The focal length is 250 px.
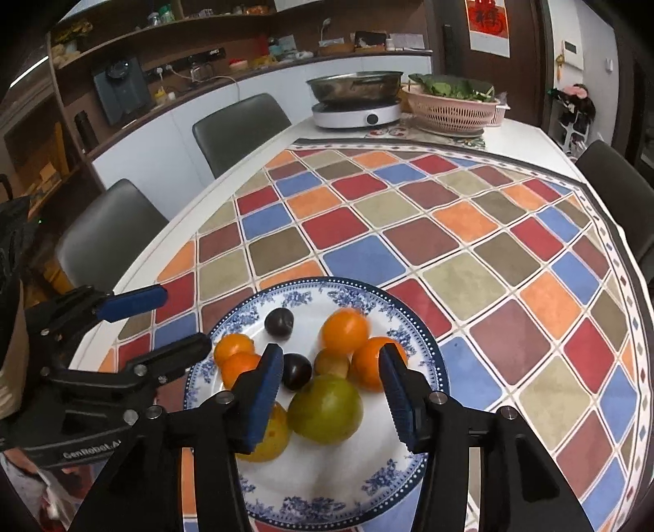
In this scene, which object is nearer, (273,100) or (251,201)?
(251,201)

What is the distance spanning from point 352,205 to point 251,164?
0.32 m

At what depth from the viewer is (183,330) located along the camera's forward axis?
0.25 m

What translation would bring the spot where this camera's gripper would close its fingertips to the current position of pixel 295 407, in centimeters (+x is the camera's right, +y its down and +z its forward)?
(-2.3, 3.9, 0.9)

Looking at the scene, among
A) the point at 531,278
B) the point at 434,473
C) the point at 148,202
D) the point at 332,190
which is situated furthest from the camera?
the point at 148,202

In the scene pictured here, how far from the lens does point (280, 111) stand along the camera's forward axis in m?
0.76

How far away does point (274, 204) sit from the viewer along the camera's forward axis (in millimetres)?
371

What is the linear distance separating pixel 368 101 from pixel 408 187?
330 millimetres

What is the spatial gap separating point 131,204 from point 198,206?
1.303 feet

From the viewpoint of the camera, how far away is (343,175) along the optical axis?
396 millimetres

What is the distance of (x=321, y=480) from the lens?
135 mm

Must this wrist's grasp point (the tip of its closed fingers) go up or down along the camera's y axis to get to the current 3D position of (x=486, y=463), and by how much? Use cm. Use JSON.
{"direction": "down", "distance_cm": 2.2}

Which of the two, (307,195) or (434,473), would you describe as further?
(307,195)

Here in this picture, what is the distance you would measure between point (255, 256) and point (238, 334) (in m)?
0.13

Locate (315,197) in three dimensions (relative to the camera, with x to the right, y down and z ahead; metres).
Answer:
(-0.023, -0.126, 0.363)

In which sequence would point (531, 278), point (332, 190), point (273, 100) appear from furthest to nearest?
point (273, 100), point (332, 190), point (531, 278)

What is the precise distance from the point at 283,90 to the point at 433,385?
1.67 metres

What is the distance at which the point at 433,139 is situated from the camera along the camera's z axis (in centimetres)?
46.7

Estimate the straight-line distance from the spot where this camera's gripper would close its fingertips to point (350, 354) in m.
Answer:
0.05

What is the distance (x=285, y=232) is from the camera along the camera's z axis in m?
0.32

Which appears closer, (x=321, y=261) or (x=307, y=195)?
(x=321, y=261)

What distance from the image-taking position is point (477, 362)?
0.568 ft

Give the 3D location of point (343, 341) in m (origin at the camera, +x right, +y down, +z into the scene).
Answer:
(0.009, 0.041, 0.172)

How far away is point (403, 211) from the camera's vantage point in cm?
30.8

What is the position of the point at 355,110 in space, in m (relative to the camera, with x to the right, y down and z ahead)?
(0.059, -0.404, 0.494)

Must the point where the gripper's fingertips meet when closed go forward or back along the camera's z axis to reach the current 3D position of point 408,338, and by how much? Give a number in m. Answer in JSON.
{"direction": "forward", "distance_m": 0.059}

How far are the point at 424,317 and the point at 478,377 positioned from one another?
0.07 meters
